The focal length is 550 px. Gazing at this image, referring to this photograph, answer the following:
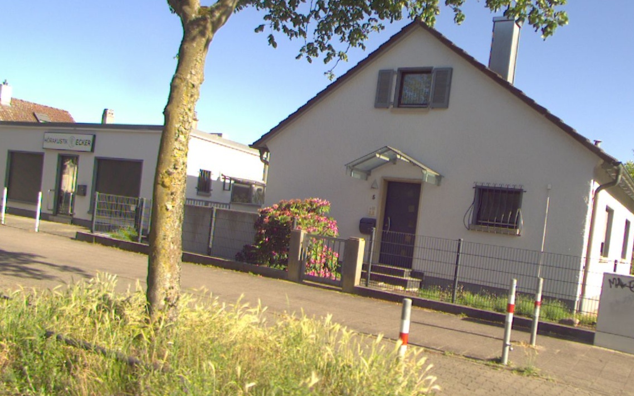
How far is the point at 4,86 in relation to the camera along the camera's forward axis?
125ft

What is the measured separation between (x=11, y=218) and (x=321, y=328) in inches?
739

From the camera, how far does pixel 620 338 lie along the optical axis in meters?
7.17

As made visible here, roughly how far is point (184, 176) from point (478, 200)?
27.9ft

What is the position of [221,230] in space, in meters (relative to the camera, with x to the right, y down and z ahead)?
(-2.30, 0.78, 13.76)

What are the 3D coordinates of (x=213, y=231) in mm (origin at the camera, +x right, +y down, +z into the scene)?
(-2333, 764, 12873)

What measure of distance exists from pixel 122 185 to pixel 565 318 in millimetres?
15077

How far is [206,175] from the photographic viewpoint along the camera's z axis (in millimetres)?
18731

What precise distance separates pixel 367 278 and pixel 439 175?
344 cm

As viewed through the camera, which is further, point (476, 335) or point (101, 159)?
point (101, 159)

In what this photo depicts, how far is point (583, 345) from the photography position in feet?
24.2

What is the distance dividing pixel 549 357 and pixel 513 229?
532 centimetres

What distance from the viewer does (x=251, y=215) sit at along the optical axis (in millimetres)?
13268

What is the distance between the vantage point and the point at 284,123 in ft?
49.7

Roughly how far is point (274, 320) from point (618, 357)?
4.70 meters

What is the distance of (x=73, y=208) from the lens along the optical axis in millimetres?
20660

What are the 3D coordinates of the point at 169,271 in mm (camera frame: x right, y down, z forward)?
(-1249, 610, 4826)

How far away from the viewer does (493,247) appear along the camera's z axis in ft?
38.2

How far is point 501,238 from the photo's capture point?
11505 millimetres

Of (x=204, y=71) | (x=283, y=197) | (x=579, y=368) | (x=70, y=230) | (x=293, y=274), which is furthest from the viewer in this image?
(x=70, y=230)

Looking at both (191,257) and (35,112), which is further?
(35,112)

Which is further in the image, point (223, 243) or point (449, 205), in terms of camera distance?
point (223, 243)

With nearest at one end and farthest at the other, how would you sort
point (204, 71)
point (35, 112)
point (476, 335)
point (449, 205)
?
point (204, 71)
point (476, 335)
point (449, 205)
point (35, 112)
